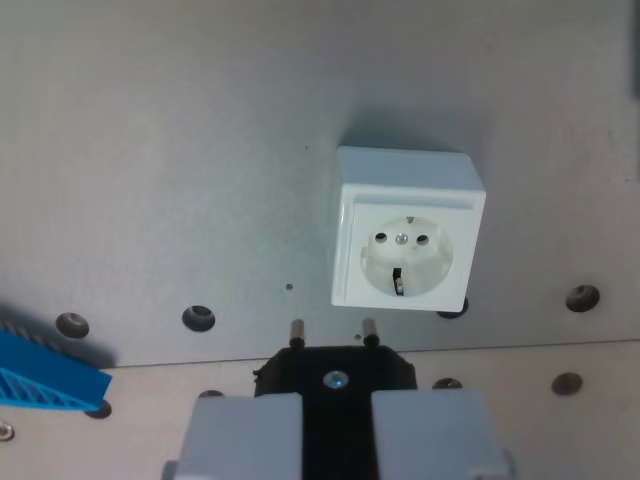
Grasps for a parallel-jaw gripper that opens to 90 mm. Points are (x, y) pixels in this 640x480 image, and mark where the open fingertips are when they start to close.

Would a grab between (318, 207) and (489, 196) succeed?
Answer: Yes

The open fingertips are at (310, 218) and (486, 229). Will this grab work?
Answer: Yes

